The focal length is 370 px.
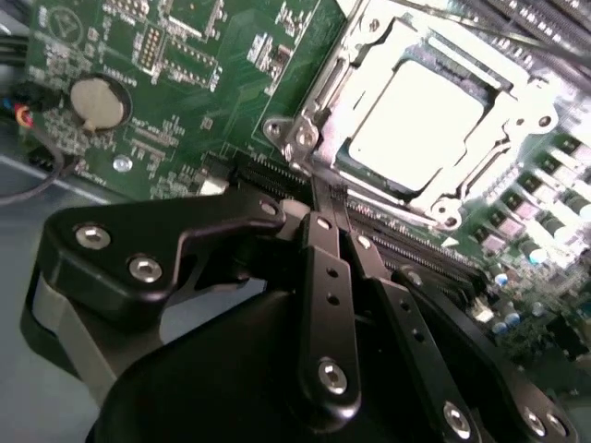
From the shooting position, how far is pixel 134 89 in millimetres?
144

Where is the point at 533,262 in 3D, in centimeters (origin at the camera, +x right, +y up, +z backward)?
(11.7, -2.1, -17.6)

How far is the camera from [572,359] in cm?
19.3

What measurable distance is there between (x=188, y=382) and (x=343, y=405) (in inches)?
1.02

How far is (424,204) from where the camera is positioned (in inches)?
6.40

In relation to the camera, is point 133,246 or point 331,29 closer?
point 133,246

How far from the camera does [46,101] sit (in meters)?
0.139

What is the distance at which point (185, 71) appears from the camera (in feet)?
0.460

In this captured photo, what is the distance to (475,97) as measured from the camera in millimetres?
137

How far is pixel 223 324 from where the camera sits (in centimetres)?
7.4

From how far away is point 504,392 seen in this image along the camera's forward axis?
8.3 centimetres

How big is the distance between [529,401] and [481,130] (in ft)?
0.327

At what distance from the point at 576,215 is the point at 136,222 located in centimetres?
18.9

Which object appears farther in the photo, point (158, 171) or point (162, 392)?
point (158, 171)

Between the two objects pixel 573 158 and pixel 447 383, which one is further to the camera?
pixel 573 158

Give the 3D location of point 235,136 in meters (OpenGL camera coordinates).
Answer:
(-0.025, 0.035, -0.154)

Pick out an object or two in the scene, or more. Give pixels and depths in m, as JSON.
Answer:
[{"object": "cpu cover", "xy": [466, 189], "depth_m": 0.160}]

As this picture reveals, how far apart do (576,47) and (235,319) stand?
0.151m
